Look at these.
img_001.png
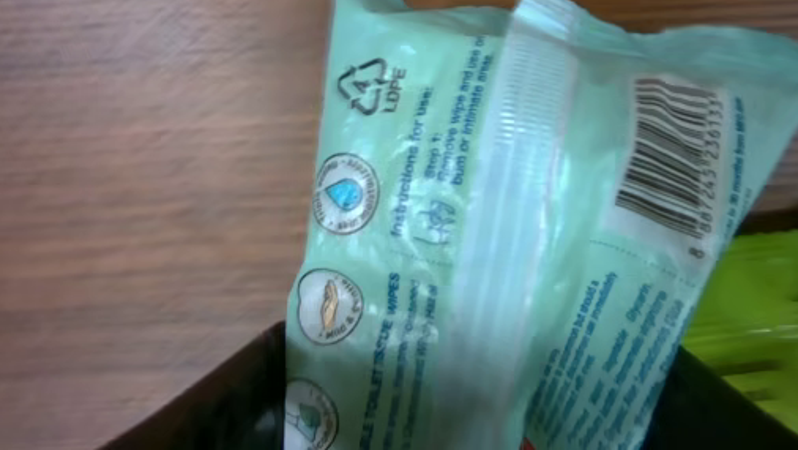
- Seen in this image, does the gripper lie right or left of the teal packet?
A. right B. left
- B
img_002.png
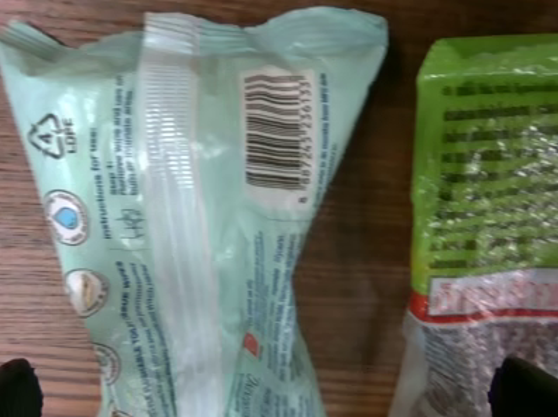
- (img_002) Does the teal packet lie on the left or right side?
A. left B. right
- A
